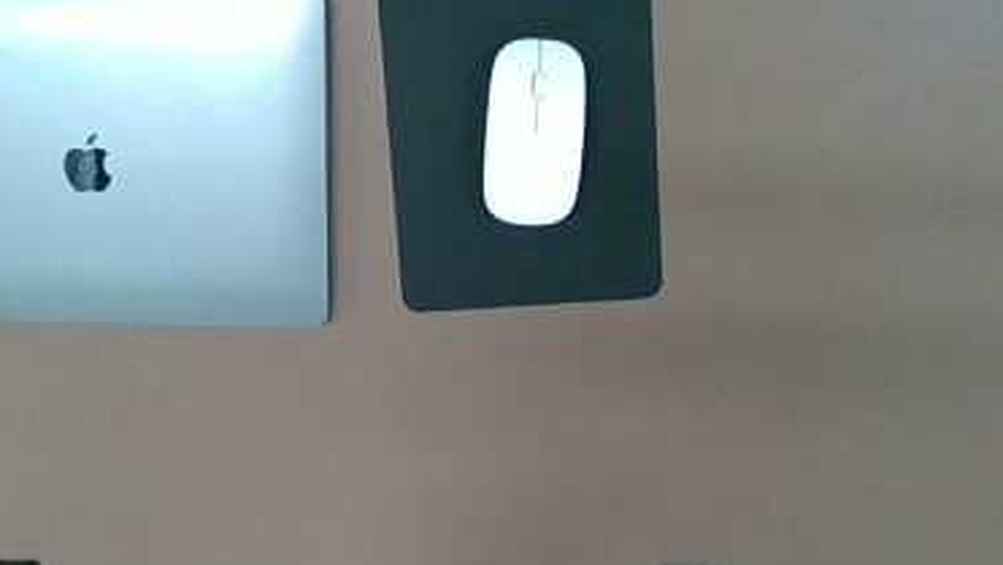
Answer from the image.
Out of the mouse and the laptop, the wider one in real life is the laptop.
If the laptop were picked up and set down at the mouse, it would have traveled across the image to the right.
